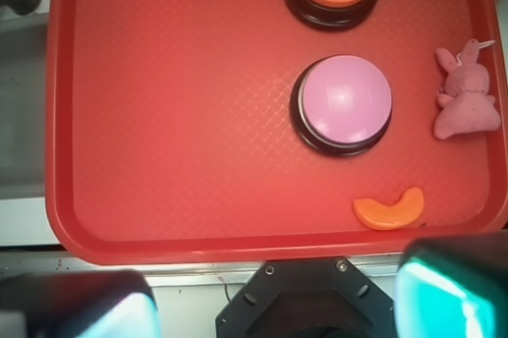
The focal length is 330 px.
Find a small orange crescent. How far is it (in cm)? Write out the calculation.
Position in the image: (390, 208)
Opposite edges: (358, 218), (423, 204)
Size in the image = sqrt((423 - 358)**2 + (218 - 204)**2) = 66 px
Real size ~ 5.9 cm
Depth = focal length * real size / size in the image = 330 * 5.9 / 66 = 29.5 cm
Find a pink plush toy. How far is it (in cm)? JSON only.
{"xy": [466, 95], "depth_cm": 26.8}
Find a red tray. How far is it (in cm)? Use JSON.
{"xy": [179, 91], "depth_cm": 29.3}
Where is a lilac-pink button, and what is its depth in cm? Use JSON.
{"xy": [342, 101], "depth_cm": 25.5}
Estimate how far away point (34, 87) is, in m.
0.294
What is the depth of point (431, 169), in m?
0.290
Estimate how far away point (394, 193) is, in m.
0.288
